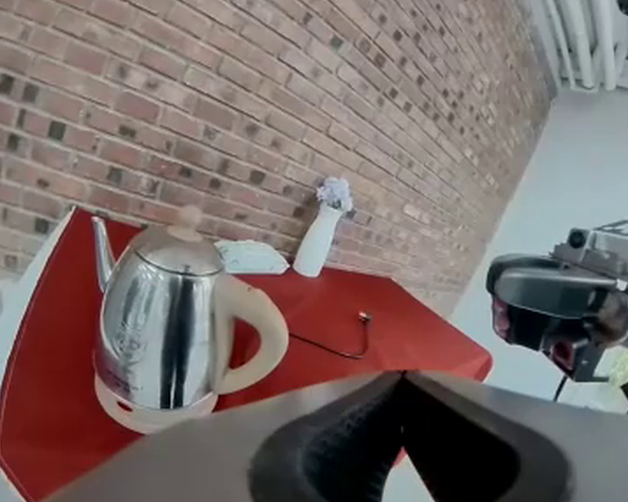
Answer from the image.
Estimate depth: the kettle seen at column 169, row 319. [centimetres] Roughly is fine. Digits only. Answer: 27
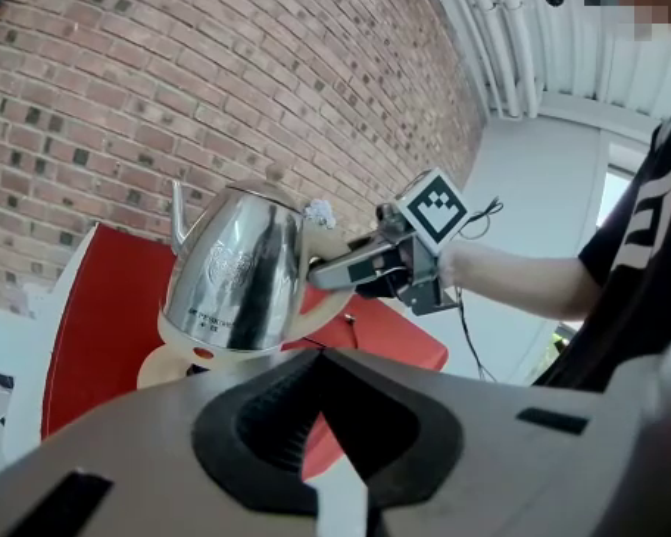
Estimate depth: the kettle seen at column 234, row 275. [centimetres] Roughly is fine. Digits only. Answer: 19
